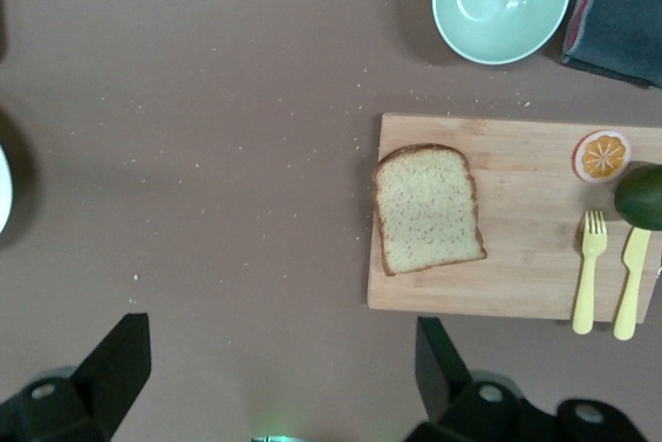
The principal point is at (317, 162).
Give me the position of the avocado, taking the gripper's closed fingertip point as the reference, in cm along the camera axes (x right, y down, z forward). [33.3, -2.5, 26.9]
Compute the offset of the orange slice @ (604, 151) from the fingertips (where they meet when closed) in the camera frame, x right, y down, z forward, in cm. [31.0, -7.1, 30.6]
